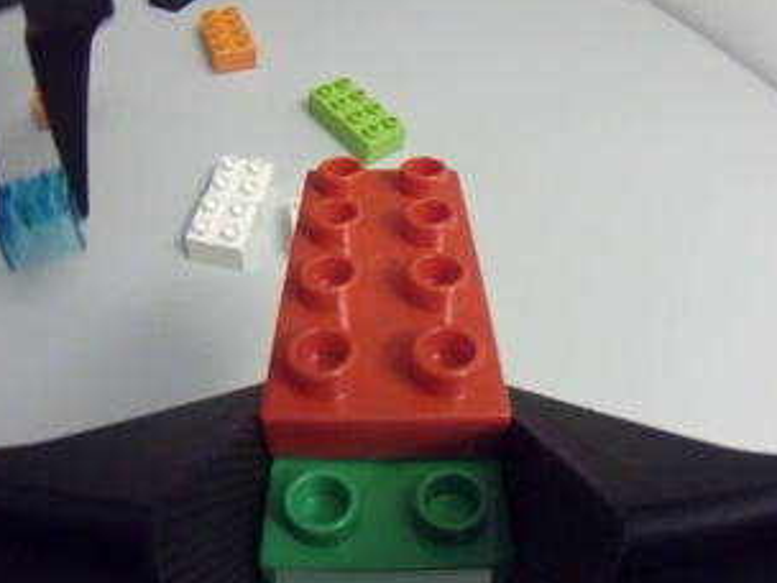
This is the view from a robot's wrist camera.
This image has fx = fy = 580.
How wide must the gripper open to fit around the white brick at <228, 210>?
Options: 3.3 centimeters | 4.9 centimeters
3.3 centimeters
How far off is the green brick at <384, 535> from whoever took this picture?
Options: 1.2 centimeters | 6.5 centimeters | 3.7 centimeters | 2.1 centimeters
6.5 centimeters
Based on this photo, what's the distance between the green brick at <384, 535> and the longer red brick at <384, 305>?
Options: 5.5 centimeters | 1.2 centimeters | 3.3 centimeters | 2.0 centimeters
3.3 centimeters
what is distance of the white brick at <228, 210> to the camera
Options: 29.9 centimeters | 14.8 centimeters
29.9 centimeters
